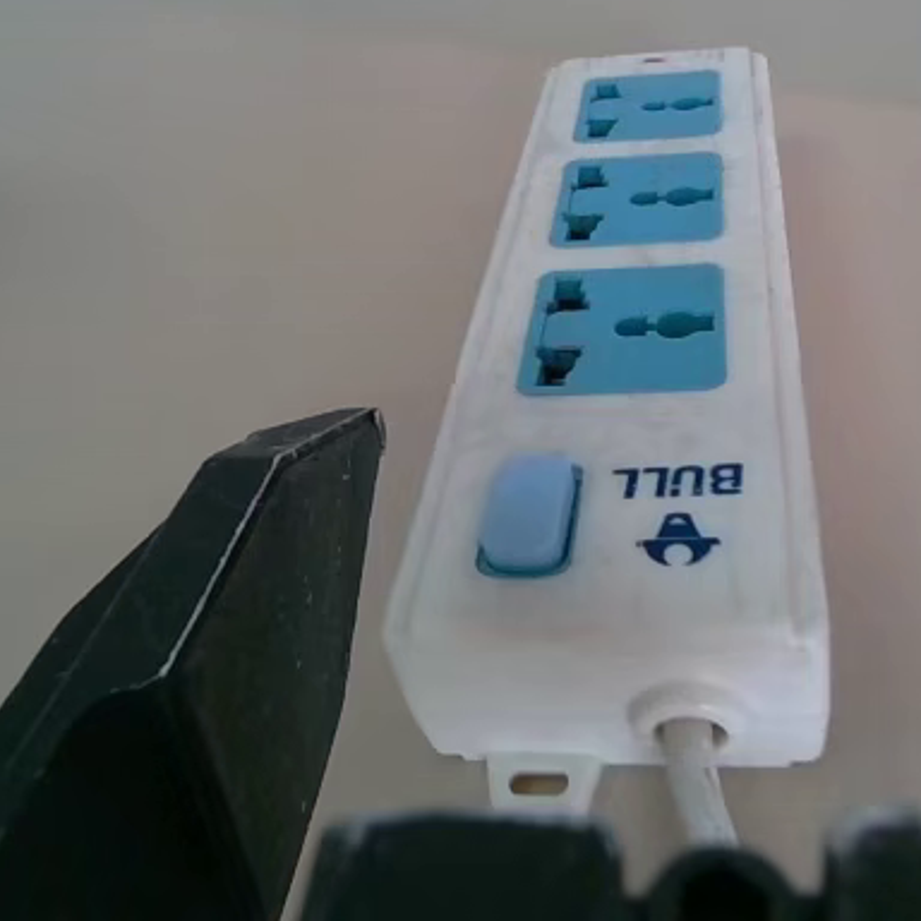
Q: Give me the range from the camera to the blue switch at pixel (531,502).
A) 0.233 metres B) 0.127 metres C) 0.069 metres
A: B) 0.127 metres
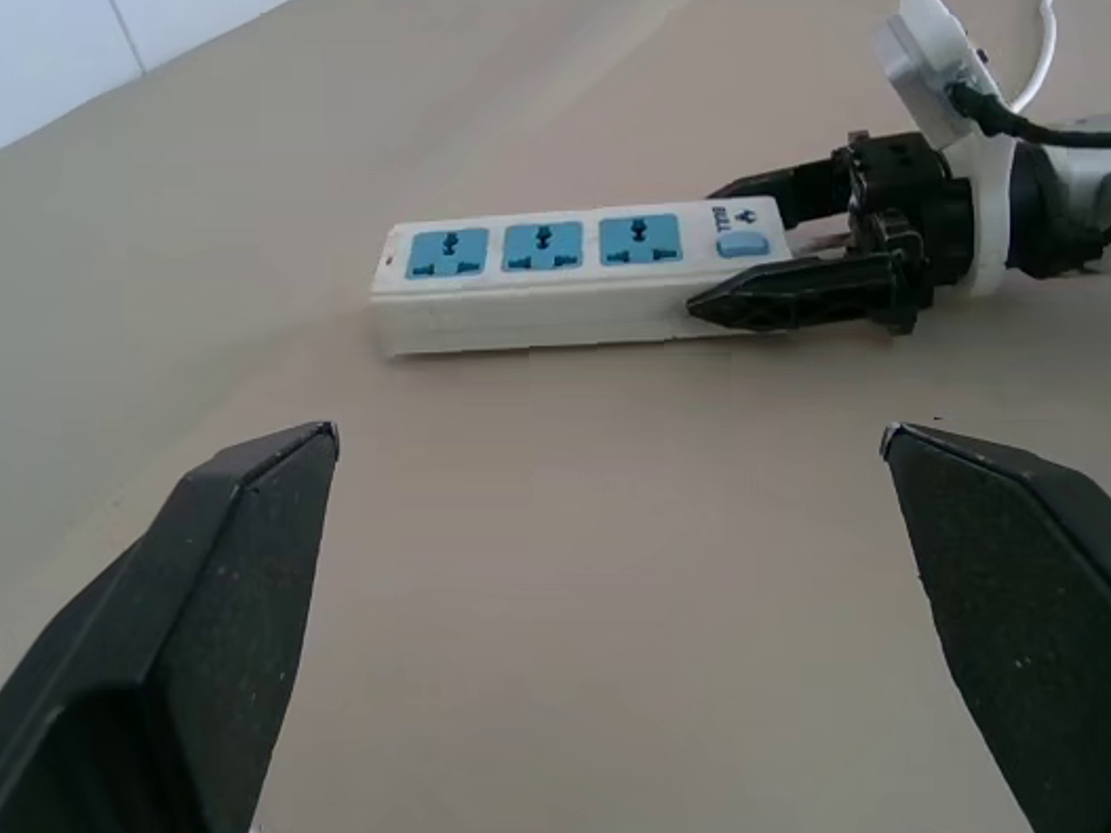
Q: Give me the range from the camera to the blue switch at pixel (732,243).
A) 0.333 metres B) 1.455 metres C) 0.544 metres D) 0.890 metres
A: A) 0.333 metres
